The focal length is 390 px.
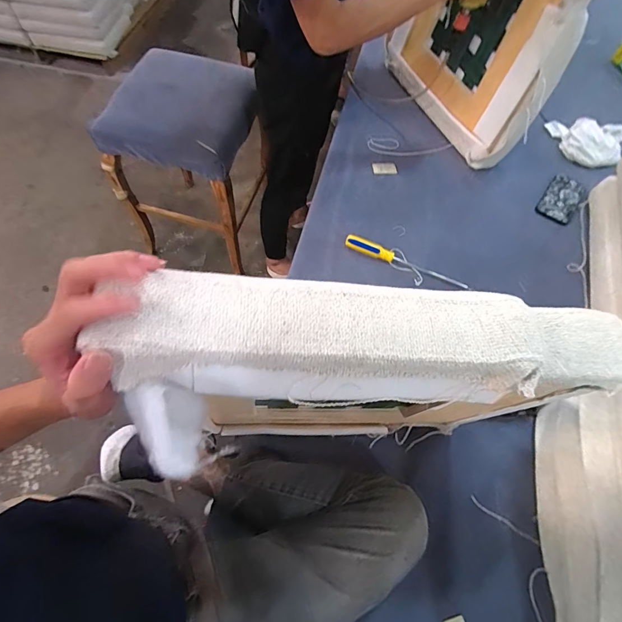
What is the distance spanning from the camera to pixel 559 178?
40.54 inches

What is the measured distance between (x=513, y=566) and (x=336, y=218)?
0.720 meters

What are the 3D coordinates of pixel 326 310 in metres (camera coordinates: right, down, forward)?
(0.011, -0.002, 0.293)

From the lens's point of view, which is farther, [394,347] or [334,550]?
[334,550]

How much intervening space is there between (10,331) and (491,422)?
1802 mm

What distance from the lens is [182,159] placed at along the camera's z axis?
1.102 metres

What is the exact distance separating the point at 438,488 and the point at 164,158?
1.086 metres

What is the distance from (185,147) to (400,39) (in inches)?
29.05

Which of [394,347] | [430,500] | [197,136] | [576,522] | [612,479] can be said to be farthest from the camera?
[197,136]

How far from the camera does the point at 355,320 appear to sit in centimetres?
29.3

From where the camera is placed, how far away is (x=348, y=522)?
1.855ft

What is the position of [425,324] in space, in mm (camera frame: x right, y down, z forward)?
(88, 9, 307)

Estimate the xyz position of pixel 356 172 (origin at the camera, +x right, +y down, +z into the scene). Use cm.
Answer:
(11.7, -37.4, 101.4)

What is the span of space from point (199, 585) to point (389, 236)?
747 mm

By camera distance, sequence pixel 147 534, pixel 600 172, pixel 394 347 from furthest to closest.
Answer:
1. pixel 600 172
2. pixel 147 534
3. pixel 394 347

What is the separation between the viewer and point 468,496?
69.7cm

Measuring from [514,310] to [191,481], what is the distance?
547 millimetres

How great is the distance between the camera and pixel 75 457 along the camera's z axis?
4.576 feet

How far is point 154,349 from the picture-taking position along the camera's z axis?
10.17 inches

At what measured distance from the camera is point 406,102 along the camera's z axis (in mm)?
1066

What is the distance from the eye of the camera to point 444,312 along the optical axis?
0.317 metres

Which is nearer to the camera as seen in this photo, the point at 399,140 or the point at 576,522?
the point at 576,522

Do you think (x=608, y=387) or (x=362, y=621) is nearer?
(x=608, y=387)
